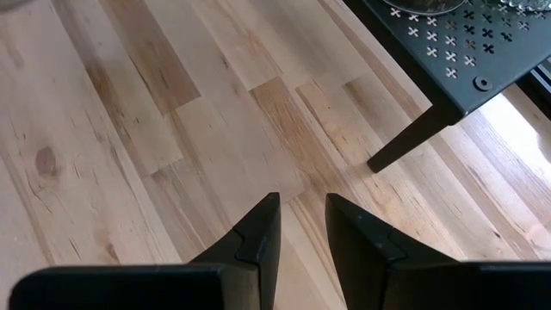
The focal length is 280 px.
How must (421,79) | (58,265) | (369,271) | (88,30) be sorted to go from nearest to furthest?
1. (369,271)
2. (421,79)
3. (58,265)
4. (88,30)

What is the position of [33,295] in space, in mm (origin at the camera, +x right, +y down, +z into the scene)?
(-31, 18, 35)

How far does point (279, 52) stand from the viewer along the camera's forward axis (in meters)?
0.312

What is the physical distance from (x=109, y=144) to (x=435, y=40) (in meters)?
0.281

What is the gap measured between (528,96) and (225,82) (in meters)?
0.345

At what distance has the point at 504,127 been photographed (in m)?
0.305

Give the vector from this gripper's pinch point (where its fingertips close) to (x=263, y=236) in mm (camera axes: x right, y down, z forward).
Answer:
(-15, 1, -41)

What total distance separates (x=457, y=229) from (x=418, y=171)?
0.213 feet

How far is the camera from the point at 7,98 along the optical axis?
27.2cm

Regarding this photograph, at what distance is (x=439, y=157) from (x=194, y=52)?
284 mm

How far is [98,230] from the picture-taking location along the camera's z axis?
0.799ft

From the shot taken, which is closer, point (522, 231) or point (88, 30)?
point (522, 231)

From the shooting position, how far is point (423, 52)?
15.8cm

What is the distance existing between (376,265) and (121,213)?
0.822ft

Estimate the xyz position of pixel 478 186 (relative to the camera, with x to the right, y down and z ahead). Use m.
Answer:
(0.201, 0.031, 0.283)

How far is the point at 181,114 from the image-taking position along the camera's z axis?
0.924 ft

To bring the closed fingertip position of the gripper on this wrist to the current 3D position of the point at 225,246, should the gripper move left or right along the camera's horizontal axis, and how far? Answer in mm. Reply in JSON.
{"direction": "left", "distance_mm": 23}

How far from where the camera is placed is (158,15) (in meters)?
0.315

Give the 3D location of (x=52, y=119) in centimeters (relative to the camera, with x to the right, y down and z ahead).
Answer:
(-22.4, -3.6, 27.0)

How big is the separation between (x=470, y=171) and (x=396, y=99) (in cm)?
10.7

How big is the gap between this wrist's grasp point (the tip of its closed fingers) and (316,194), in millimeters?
162

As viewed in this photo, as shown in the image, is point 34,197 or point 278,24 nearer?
point 34,197

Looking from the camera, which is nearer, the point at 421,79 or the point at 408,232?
the point at 421,79

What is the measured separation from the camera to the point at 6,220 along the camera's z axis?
0.789 feet

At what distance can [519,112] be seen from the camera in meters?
0.312

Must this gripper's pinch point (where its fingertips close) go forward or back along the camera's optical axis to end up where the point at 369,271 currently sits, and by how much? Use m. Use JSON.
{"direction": "back", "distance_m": 0.042}

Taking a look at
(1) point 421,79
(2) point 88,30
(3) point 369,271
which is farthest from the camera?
(2) point 88,30
